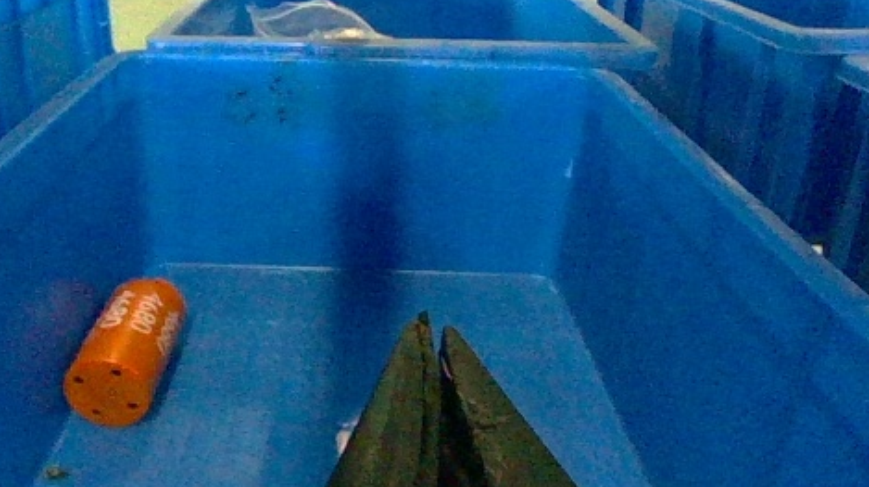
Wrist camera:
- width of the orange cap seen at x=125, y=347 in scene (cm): 4.5
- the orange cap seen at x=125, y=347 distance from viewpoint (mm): 381
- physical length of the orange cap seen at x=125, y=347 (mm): 87
